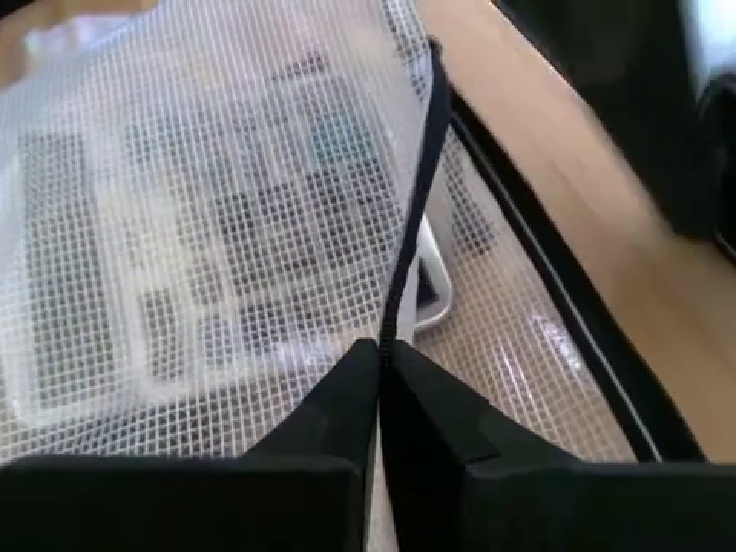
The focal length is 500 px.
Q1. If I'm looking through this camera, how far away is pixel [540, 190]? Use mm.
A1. I'd say 193 millimetres.

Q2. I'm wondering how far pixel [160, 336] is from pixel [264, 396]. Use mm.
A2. It comes to 47 millimetres.

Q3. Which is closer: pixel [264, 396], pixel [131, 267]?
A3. Pixel [264, 396] is nearer.

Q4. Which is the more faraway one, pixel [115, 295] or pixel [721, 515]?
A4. I think pixel [115, 295].

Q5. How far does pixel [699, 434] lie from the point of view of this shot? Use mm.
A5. Roughly 144 millimetres.

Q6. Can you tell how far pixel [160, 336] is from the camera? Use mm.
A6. It's about 178 millimetres away.

